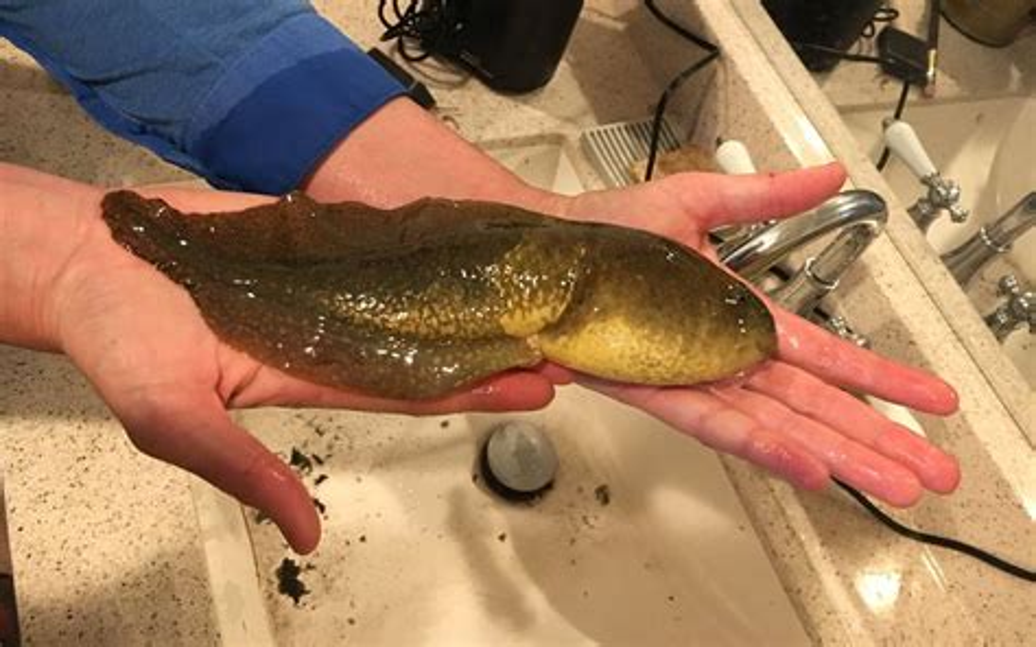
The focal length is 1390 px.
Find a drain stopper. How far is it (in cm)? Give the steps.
Position in the image: (519, 460)
Edge pixels: (508, 422), (527, 497)
Size in pixels = √((527 − 508)² + (497 − 422)²) = 77 px
True size ≈ 3.8 cm
Depth = focal length × true size / size in pixels = 1390 × 3.8 / 77 = 68.6 cm
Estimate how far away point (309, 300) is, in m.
0.529
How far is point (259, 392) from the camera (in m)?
0.522
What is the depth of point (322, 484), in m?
0.661
